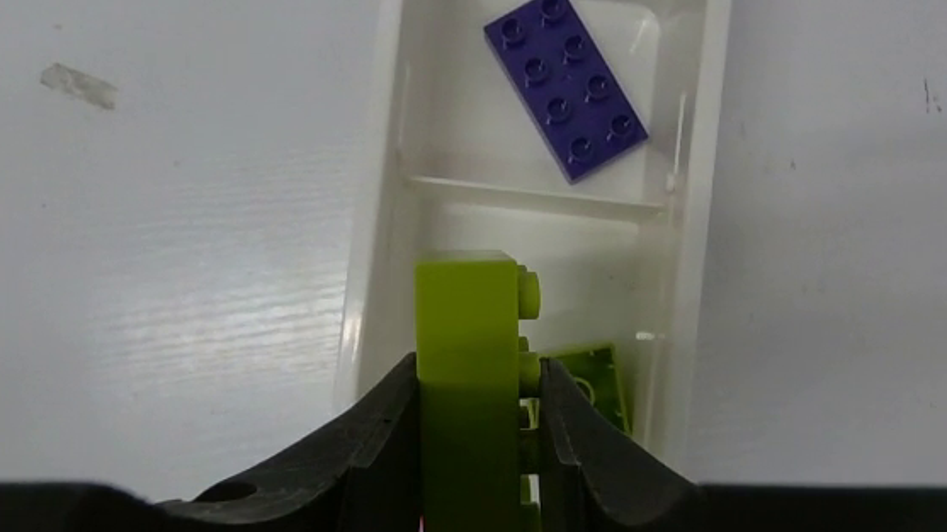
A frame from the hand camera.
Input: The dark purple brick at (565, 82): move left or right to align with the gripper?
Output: left
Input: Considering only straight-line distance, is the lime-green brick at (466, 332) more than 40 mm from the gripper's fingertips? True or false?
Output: false
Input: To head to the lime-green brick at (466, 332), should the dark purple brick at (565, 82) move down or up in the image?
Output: down
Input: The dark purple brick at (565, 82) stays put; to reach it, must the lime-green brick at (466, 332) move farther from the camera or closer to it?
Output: farther
